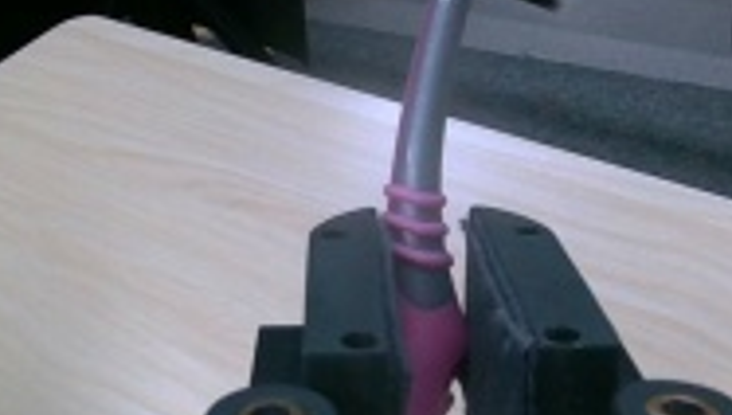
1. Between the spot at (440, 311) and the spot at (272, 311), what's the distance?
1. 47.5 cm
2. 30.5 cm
2
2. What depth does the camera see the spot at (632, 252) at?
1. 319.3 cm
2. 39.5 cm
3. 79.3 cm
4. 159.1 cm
2
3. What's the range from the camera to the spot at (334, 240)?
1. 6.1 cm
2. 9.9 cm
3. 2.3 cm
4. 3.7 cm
2
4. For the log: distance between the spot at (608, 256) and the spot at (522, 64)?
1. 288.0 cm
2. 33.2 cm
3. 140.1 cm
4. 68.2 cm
3
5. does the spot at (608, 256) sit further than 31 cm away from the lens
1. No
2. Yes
2
